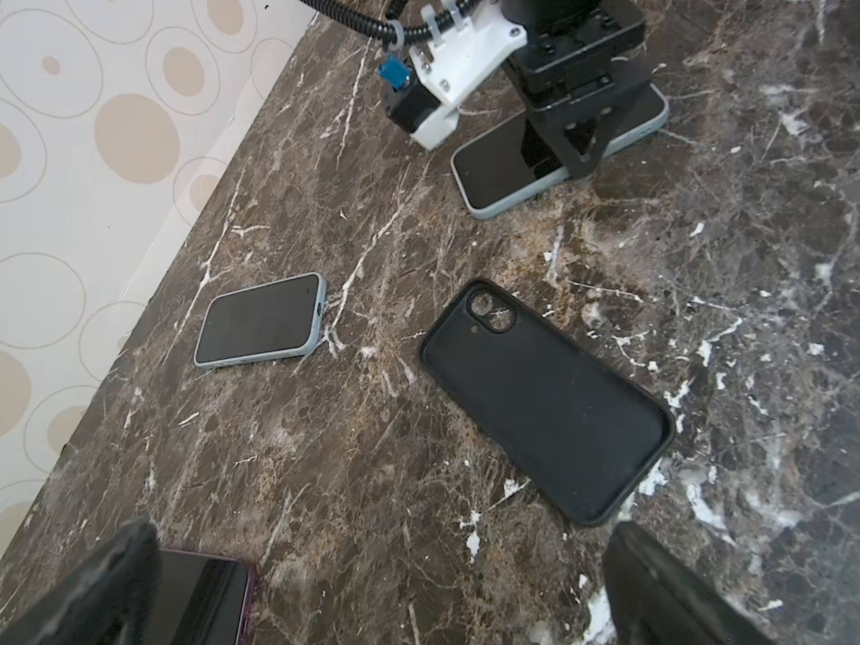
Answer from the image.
Seen from the camera, does the black phone case at (572, 421) appear closer or farther than the light blue case at (305, 349)?
closer

To align with the stationary gripper, must the black phone case at (572, 421) move right? Return a boolean.
false

The light blue case at (305, 349) is where the black phone case at (572, 421) has to end up. Which way does it move, left or right?
left

